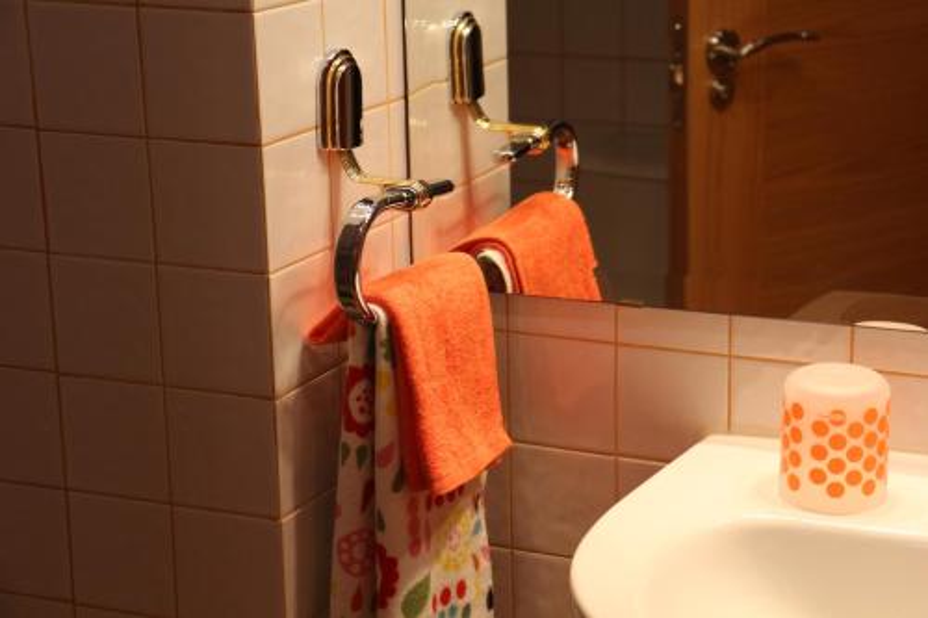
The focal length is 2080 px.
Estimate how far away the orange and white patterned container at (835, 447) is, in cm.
160.0
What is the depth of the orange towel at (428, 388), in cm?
169.0
